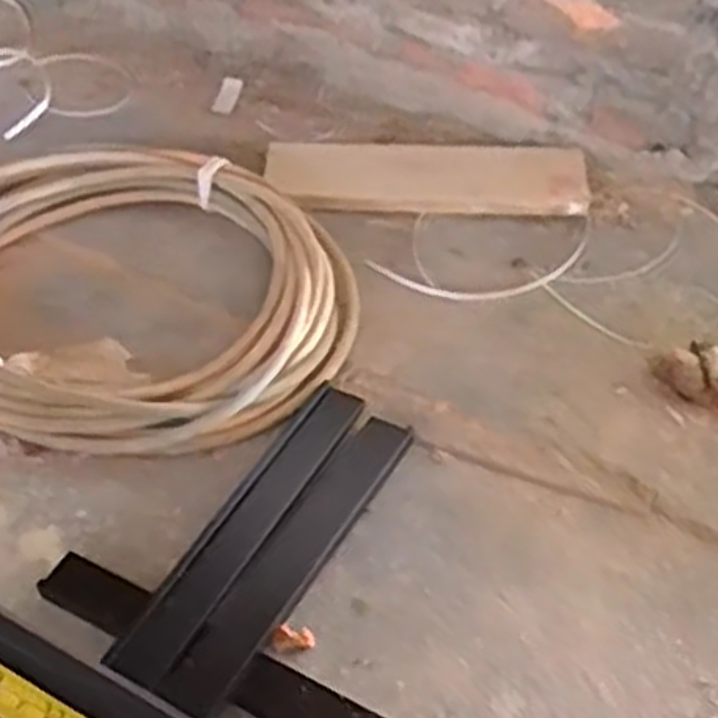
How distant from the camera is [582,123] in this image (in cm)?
126.5

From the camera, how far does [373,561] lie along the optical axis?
86.8cm

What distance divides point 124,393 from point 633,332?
1.638ft

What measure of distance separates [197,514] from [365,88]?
2.111ft

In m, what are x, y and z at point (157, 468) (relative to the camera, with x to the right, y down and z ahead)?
(-0.179, 0.098, 0.917)

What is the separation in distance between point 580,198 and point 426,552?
1.618 ft

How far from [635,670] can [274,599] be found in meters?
0.285

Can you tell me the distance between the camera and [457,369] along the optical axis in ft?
3.416

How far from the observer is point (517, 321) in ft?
3.591

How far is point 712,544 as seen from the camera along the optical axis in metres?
0.906

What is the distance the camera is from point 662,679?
810 mm

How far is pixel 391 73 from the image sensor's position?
4.331ft

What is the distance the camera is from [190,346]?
1091mm

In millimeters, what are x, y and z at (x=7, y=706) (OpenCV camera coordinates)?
(-116, 114, 323)

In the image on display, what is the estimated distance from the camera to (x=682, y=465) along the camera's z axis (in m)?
0.956

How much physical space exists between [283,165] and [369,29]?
0.197 m

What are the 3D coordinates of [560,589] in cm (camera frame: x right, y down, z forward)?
(16.2, 18.9, 85.7)

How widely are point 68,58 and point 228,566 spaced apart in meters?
0.779
